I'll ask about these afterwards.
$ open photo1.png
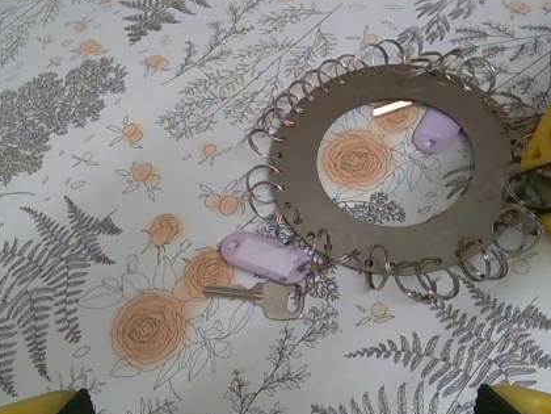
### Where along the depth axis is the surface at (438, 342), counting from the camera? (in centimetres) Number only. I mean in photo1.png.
24

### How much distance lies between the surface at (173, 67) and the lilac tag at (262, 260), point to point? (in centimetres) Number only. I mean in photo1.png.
17

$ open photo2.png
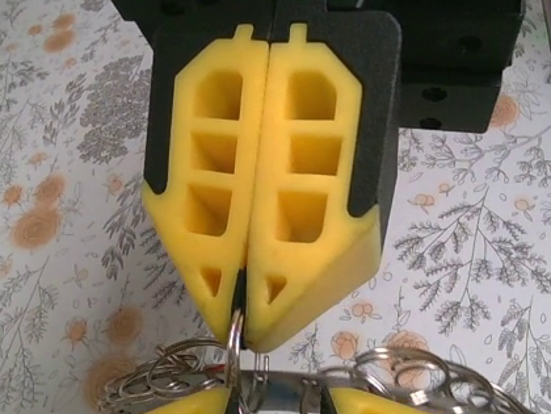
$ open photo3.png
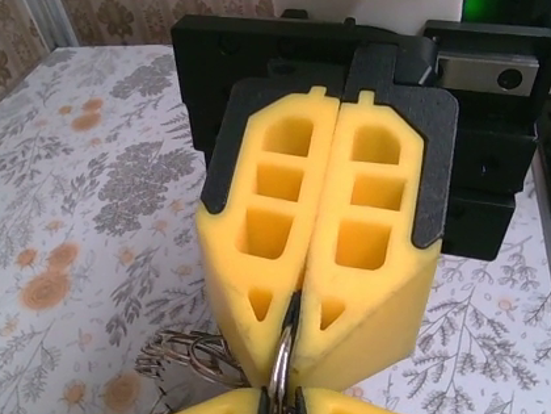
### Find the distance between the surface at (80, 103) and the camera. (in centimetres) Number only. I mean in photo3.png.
71

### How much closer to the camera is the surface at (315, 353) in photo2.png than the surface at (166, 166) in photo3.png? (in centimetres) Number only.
25

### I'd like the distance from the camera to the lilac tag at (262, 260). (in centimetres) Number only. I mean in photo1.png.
27

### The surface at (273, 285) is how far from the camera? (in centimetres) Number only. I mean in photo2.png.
10

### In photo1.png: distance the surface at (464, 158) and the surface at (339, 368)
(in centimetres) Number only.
14

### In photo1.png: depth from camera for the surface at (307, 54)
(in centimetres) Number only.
34

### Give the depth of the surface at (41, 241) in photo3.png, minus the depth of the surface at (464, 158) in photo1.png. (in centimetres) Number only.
23

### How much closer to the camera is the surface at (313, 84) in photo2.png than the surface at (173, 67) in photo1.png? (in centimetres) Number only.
25

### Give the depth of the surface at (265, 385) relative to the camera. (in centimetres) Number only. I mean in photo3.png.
9

